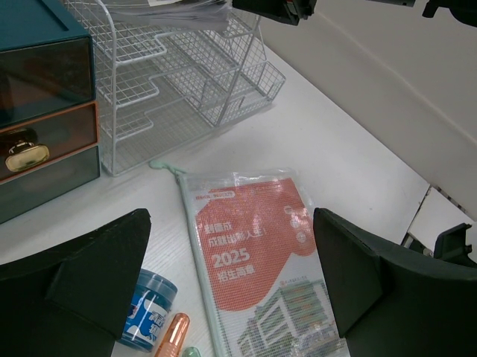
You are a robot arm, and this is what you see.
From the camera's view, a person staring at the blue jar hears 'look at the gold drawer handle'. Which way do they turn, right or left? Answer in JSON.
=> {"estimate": "left"}
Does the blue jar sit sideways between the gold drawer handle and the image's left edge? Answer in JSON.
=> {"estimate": "no"}
